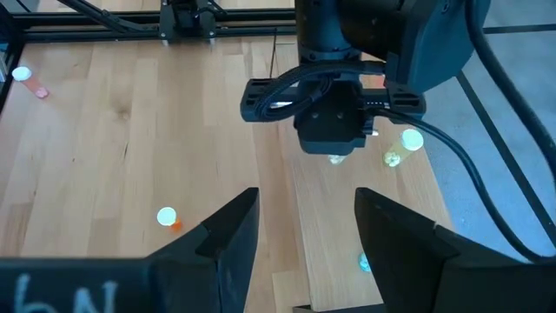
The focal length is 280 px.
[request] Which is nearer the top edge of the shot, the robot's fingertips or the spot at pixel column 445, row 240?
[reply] The robot's fingertips are closer to the top edge than the spot at pixel column 445, row 240.
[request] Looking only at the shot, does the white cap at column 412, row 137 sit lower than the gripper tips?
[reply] No.
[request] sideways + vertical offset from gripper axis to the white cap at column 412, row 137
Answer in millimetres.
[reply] Shift 153 millimetres right and 44 millimetres down.
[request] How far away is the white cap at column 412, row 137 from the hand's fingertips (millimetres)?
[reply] Estimated at 275 millimetres.
